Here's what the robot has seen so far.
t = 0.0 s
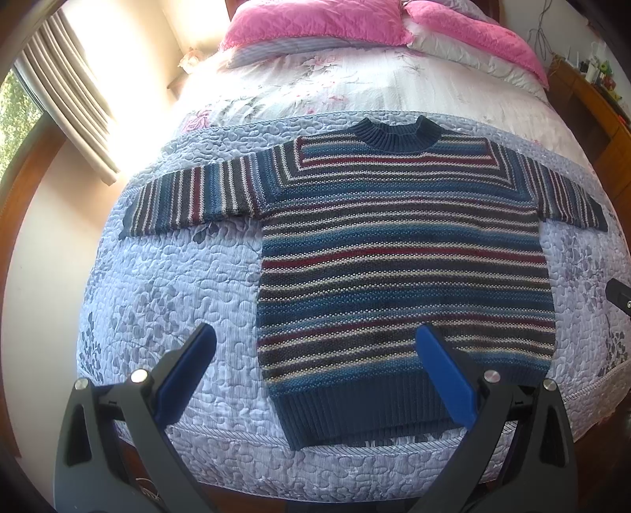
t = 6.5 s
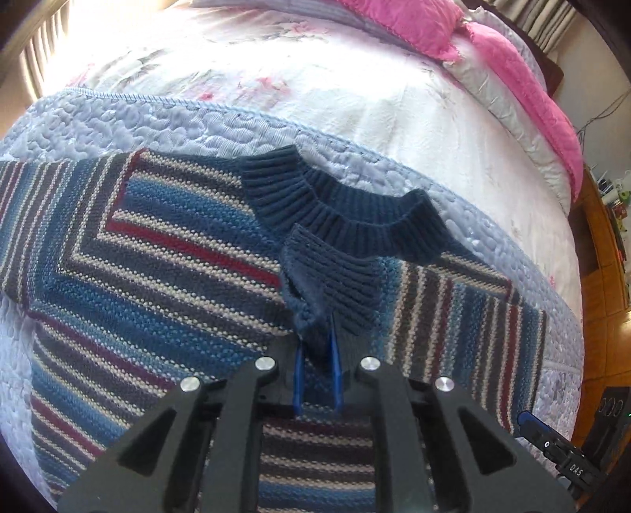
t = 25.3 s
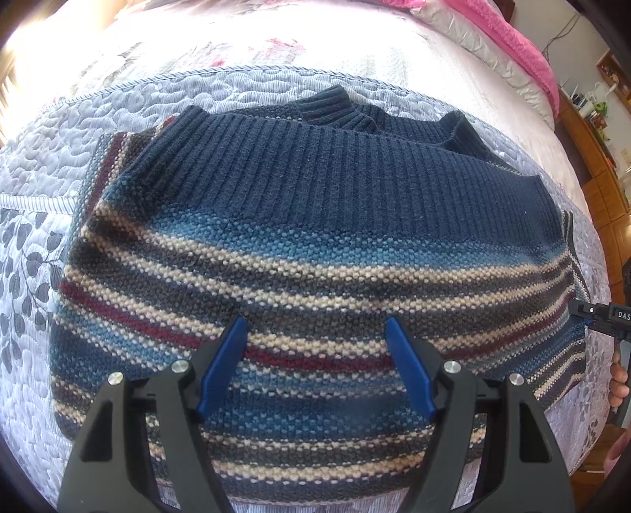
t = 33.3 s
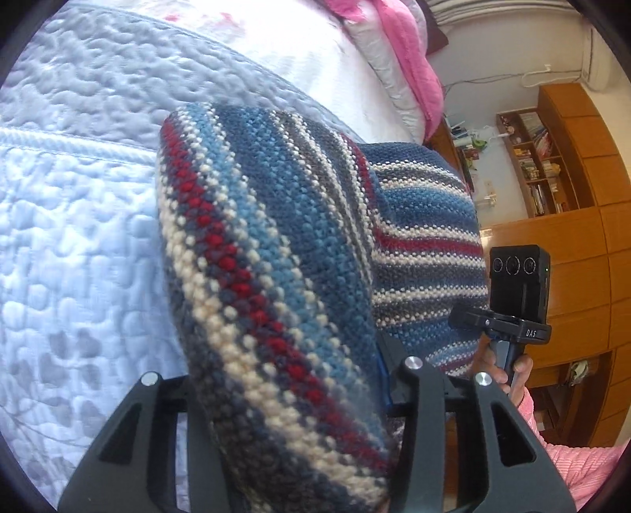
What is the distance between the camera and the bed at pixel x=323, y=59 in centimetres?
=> 30.8
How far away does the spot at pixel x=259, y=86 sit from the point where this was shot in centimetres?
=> 20.4
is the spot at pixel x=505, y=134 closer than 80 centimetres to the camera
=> No
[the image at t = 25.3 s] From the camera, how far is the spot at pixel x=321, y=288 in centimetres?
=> 12.5
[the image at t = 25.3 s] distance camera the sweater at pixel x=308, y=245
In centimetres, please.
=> 13.1
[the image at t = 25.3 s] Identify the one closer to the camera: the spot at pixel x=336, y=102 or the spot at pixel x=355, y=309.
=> spot at pixel x=355, y=309
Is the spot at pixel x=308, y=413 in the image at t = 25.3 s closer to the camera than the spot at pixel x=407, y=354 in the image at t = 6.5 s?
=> Yes
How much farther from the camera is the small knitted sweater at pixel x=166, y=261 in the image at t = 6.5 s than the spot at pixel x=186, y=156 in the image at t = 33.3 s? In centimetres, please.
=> 8.4
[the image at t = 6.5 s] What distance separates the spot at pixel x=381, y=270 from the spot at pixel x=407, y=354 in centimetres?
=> 7.1
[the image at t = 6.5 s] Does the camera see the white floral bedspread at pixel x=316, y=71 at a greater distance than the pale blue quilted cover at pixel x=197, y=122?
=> Yes
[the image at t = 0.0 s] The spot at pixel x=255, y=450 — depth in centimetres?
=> 26.3
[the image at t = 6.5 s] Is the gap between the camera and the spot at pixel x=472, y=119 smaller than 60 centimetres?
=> Yes
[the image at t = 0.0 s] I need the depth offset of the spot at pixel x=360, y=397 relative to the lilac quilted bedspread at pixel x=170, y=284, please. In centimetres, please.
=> -9.1
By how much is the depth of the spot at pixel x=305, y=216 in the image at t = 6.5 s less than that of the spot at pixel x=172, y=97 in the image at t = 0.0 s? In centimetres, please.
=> 99.8
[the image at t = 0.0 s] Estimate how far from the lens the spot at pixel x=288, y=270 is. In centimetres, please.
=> 36.2
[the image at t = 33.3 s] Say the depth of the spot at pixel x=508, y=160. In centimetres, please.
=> 171.2
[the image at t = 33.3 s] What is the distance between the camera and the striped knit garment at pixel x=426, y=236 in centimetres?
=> 14.3
